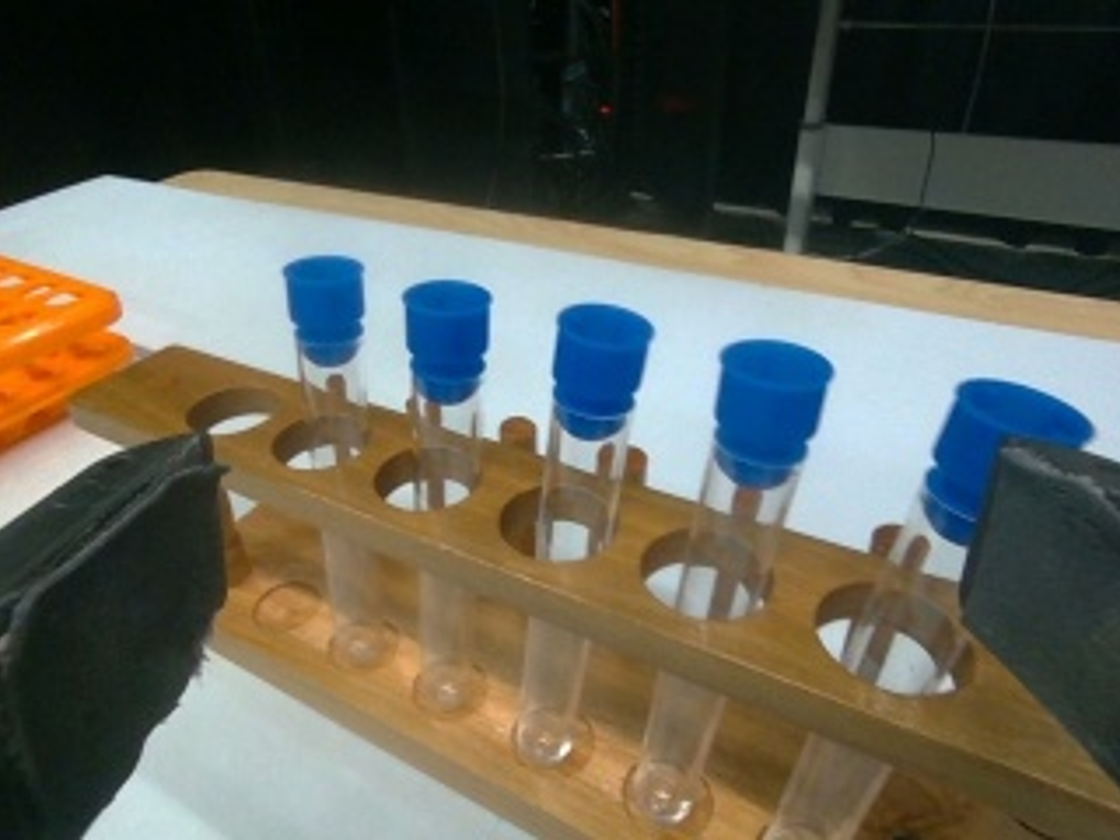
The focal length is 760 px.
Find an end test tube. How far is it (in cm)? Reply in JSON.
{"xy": [603, 337], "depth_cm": 12.9}
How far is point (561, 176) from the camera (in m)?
1.931
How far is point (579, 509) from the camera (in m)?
0.136
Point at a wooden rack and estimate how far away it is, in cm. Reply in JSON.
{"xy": [995, 778], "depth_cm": 10.2}
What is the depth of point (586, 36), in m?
2.035
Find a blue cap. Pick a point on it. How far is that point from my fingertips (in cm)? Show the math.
Where the fingertips would meet: pixel (573, 463), depth: about 11.2 cm
Blue cap: pixel (446, 302), depth: about 14.3 cm
Ahead = object depth - fingertip depth = 14.3 - 11.2 = 3.1 cm
Right of the fingertips: about -2.1 cm
Down from the fingertips: about -2.8 cm
Straight-line distance = sqrt(ahead^2 + right^2 + down^2) = sqrt(3.1^2 + (-2.1)^2 + (-2.8)^2) = 4.7 cm
